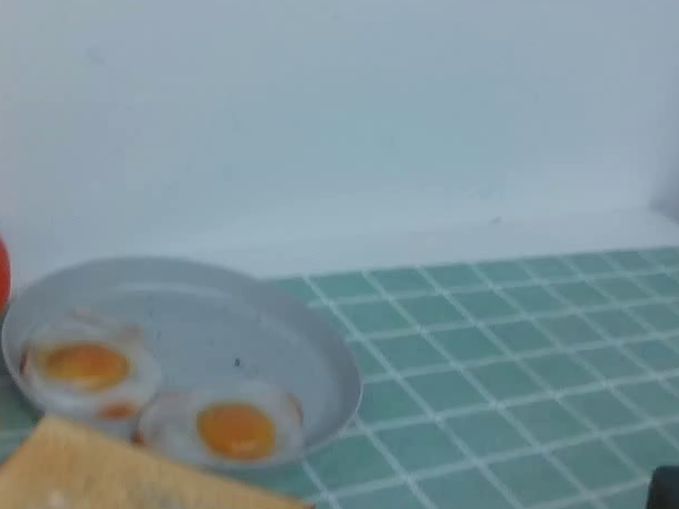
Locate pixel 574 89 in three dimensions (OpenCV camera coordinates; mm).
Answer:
(176, -123, 756)

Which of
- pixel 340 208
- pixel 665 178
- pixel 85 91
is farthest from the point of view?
pixel 665 178

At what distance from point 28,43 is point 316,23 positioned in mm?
172

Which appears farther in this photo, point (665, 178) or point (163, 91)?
point (665, 178)

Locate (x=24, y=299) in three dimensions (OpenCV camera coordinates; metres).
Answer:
(-0.170, 0.024, 0.536)

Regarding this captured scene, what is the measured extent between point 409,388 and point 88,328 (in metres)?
0.195

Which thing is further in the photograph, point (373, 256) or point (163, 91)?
point (373, 256)

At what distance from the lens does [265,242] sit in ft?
2.190

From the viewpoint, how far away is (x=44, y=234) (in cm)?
57.3

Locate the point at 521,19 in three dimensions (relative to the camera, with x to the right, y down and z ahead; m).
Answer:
(0.123, -0.159, 0.685)

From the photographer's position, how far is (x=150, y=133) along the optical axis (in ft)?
1.882

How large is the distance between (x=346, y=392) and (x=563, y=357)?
0.205 meters

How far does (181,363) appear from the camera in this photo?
0.546 meters

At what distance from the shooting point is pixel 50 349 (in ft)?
1.692

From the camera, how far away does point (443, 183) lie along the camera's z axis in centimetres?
73.0

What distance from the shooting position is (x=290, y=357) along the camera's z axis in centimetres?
58.3

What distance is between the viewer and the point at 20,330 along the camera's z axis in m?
0.521

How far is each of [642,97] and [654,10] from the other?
7.6cm

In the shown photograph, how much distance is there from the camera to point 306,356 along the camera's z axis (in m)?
0.588

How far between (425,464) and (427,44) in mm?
273

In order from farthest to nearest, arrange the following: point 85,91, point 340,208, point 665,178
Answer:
point 665,178
point 340,208
point 85,91

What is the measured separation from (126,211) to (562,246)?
40.5cm
